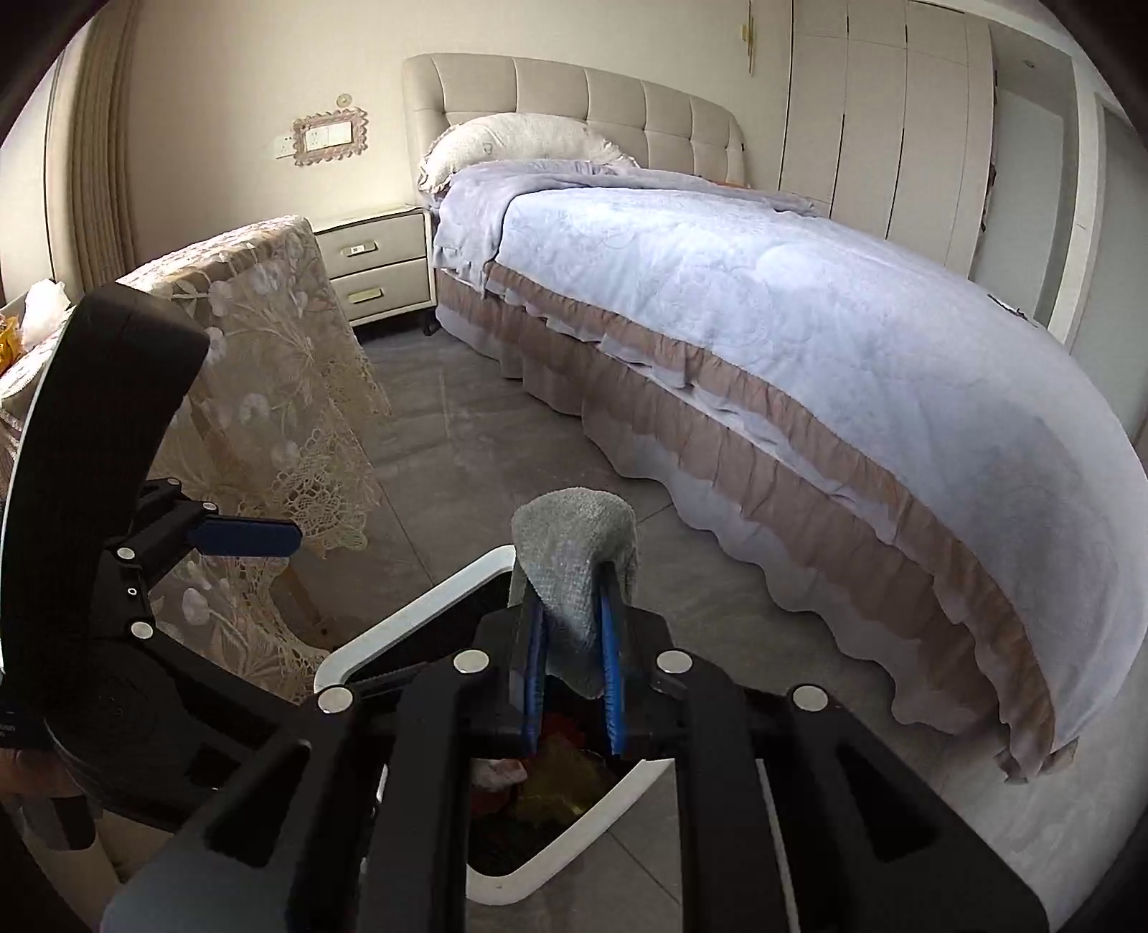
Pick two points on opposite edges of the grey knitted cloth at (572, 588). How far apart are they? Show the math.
Actual span ≈ 5.4 cm
Opposite edges: (570, 686), (575, 488)
Span in the image = sqrt((575 - 570)^2 + (686 - 488)^2) = 198 px
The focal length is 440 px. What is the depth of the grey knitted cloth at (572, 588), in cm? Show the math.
Depth = focal length * actual span / span in the image = 440 * 5.4 / 198 = 12.0 cm
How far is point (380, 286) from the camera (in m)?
1.22
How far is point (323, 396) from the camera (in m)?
0.30
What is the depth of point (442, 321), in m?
1.38
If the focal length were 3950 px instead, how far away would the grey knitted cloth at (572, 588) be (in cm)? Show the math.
Depth = focal length * actual span / span in the image = 3950 * 5.4 / 198 = 107.7 cm
